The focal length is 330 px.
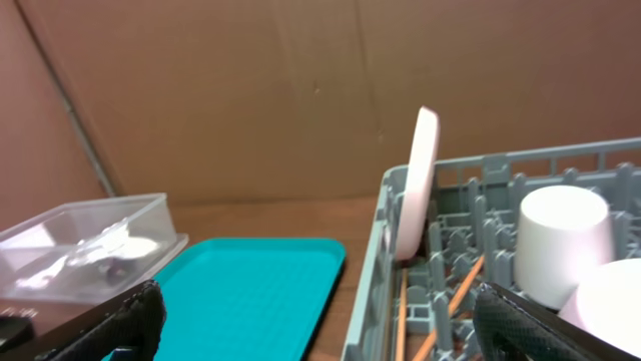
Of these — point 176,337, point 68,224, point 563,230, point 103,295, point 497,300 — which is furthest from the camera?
point 68,224

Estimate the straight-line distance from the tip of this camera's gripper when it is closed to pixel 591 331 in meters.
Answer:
0.191

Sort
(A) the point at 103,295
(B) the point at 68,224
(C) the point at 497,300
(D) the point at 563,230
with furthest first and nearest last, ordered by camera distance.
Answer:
(B) the point at 68,224
(A) the point at 103,295
(D) the point at 563,230
(C) the point at 497,300

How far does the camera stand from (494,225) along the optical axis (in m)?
0.312

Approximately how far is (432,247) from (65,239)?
0.784 metres

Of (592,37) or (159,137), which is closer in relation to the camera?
(592,37)

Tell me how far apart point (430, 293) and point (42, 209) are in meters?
1.004

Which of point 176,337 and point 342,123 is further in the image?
point 342,123

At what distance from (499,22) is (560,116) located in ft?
0.558

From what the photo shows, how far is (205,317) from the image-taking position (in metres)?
0.417

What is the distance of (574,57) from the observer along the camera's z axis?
0.454 m

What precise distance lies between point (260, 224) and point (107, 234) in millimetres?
261

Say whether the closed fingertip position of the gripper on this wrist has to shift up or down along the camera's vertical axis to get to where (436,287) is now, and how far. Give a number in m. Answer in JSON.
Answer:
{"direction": "down", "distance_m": 0.062}

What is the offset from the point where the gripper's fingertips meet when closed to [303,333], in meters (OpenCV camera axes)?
(-0.015, 0.134, 0.260)

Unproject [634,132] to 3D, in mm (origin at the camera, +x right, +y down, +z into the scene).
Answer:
(456, -67, 464)

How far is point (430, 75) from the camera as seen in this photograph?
52.8 cm

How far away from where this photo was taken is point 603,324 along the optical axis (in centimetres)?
18.7

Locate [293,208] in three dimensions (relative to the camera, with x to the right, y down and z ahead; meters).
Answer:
(-0.050, 0.061, 0.692)

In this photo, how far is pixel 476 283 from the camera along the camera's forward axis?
1.078ft

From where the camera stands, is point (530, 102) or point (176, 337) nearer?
point (176, 337)

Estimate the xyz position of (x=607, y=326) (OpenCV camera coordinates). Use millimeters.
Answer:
(166, 84, 185)

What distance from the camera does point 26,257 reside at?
1.736 ft

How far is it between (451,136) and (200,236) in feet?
1.689

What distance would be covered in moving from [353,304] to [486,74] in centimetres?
39.7

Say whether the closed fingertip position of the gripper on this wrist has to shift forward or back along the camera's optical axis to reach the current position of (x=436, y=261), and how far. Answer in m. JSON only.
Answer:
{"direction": "forward", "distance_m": 0.190}

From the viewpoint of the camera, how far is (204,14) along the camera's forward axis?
2.038 ft

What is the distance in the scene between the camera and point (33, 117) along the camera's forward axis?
85.6 cm
